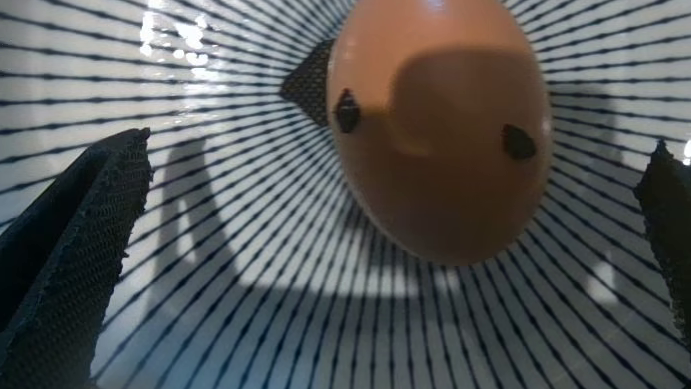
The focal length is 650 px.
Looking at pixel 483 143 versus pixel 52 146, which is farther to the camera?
pixel 52 146

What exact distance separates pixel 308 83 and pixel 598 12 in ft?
0.23

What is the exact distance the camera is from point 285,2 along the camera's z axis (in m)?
0.15

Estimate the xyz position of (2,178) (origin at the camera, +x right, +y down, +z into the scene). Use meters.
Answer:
(-0.069, -0.003, 0.128)

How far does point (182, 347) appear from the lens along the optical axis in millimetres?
147

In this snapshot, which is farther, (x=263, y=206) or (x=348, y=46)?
(x=263, y=206)

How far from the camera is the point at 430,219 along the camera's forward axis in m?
0.12

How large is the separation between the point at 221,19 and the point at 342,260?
6.3 centimetres

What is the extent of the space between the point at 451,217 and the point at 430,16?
36 millimetres

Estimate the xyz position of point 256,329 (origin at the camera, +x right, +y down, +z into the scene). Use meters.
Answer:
(-0.021, 0.032, 0.153)

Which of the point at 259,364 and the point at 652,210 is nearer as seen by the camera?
the point at 652,210

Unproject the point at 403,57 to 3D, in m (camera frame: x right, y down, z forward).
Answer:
(0.010, -0.024, 0.114)

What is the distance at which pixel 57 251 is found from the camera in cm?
8.7

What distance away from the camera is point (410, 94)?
0.372ft

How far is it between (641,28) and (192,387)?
0.429ft

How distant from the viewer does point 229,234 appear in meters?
0.15

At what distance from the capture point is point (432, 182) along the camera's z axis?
0.12 m

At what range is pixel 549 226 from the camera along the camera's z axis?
0.16 metres

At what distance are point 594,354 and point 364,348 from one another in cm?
5.4

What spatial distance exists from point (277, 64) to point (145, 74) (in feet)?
0.10

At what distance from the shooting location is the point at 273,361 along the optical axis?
0.503 ft
